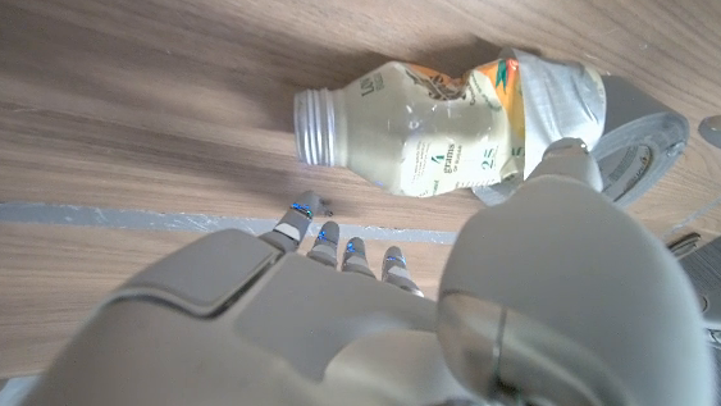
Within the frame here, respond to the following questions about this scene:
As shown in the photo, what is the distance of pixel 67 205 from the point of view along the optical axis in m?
0.186

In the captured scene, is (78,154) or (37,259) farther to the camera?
(37,259)

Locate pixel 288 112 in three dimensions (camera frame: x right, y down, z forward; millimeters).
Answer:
(-44, -52, 176)

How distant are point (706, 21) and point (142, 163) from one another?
1.312ft

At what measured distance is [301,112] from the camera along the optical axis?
0.489 feet

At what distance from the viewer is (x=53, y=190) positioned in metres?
0.177

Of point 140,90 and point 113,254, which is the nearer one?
point 140,90

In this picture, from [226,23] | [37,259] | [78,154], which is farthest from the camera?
[37,259]

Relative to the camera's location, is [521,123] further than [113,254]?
No

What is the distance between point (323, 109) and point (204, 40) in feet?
0.209

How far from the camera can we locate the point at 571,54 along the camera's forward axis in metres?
0.193

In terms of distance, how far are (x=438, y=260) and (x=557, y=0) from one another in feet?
0.851

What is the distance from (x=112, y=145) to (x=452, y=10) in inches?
8.03

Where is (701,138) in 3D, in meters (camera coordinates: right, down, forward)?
(0.385, -0.067, 0.307)

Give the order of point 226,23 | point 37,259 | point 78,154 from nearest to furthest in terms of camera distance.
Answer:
point 226,23, point 78,154, point 37,259

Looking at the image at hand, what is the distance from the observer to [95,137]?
0.531 ft

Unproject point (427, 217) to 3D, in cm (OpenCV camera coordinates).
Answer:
(6.8, 1.3, 28.5)

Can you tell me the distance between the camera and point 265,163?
7.79 inches

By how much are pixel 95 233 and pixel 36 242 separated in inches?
1.33

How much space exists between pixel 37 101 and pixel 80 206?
69 millimetres

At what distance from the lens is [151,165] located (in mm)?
181

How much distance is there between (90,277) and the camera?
0.770 feet

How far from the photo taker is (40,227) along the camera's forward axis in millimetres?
192
